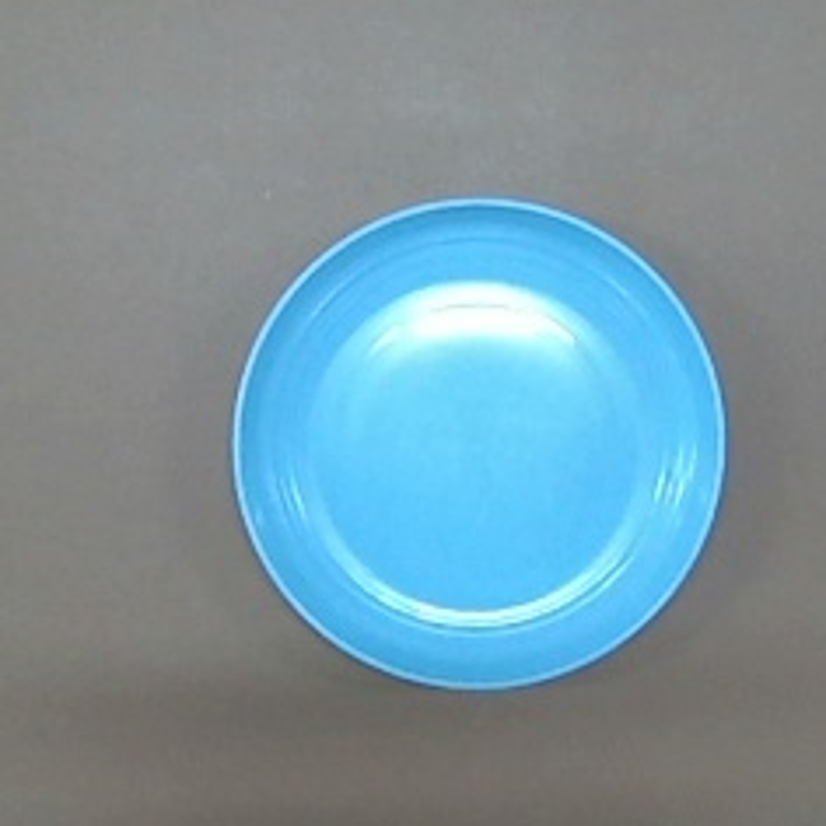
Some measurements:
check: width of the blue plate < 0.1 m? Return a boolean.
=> False
